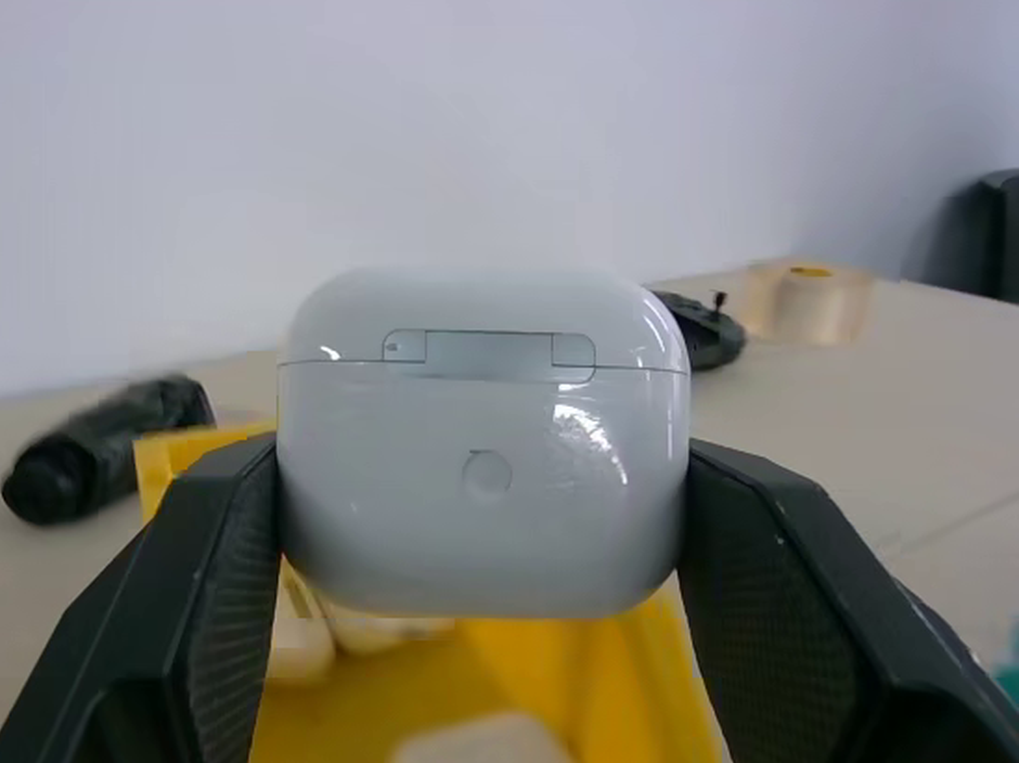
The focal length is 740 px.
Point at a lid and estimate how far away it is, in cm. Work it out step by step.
Location: (374, 312)
Endpoints: (297, 312), (673, 321)
Span in the image = √((673 - 297)² + (321 - 312)²) = 376 px
Actual span ≈ 4.7 cm
Depth = focal length × actual span / span in the image = 740 × 4.7 / 376 = 9.2 cm
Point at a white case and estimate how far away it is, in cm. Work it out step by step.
Location: (485, 429)
Endpoints: (279, 442), (687, 442)
Span in the image = 687 - 279 = 408 px
Actual span ≈ 5.0 cm
Depth = focal length × actual span / span in the image = 740 × 5.0 / 408 = 9.1 cm
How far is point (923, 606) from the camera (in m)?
0.06
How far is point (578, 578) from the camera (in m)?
0.09
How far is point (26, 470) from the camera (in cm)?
36.7
